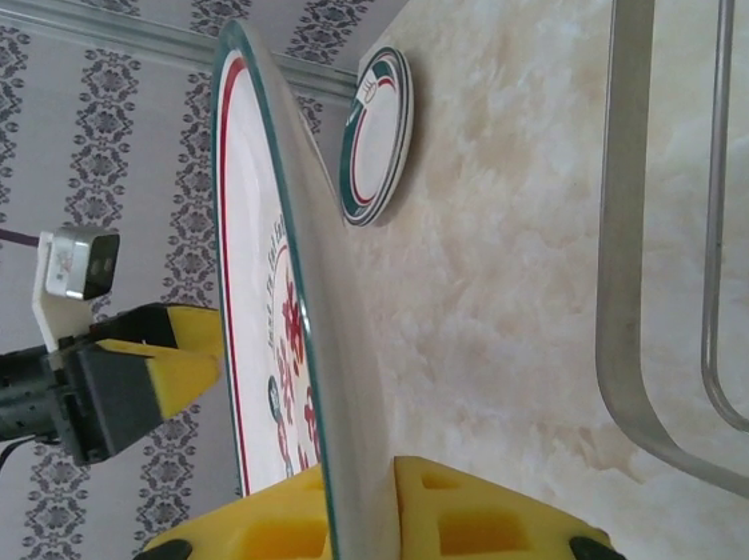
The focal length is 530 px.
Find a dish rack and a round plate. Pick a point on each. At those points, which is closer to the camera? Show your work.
Dish rack: at (622, 387), depth ≈ 13.3 cm
Round plate: at (378, 127), depth ≈ 60.7 cm
Compare the depths: 13.3 < 60.7
Closer to the camera: dish rack
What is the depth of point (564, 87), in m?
0.334
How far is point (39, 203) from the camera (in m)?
0.687
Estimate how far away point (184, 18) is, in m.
0.693
